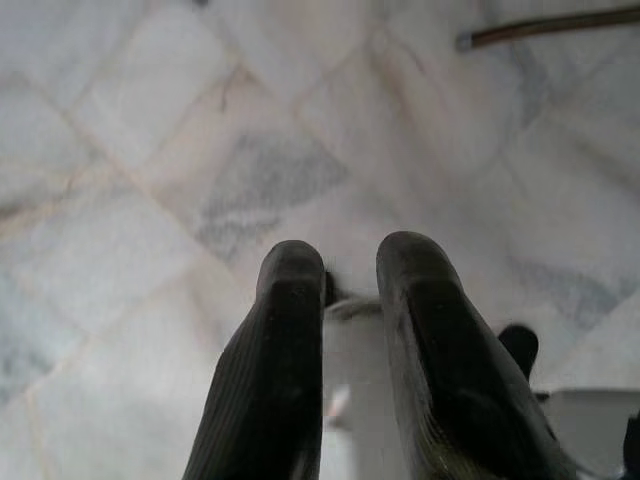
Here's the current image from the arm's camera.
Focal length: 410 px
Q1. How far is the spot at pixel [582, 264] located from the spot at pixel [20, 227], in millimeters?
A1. approx 903 mm

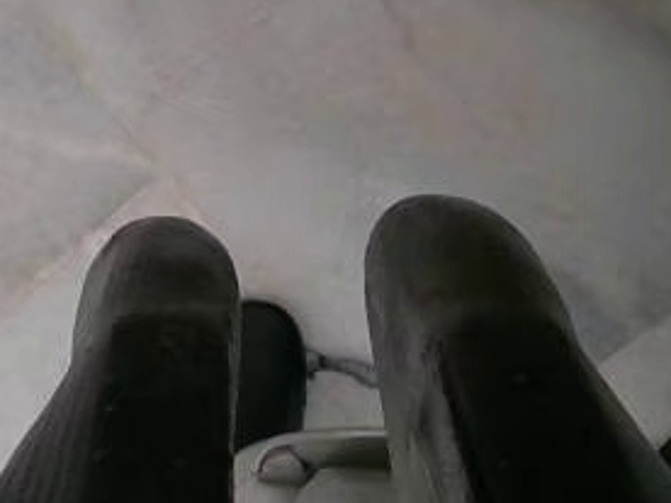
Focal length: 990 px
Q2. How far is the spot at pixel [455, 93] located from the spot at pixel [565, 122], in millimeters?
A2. approx 75 mm

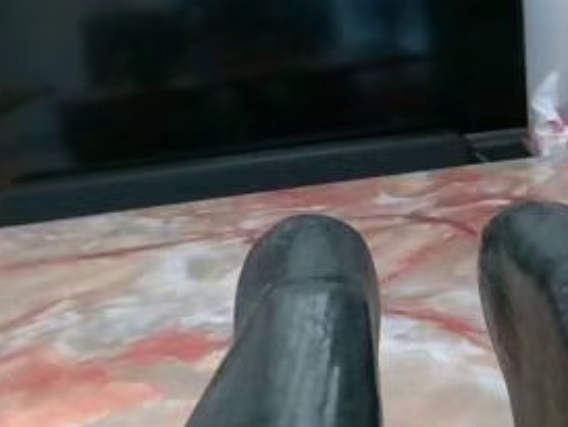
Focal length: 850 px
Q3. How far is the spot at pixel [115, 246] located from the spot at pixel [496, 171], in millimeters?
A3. approx 367 mm

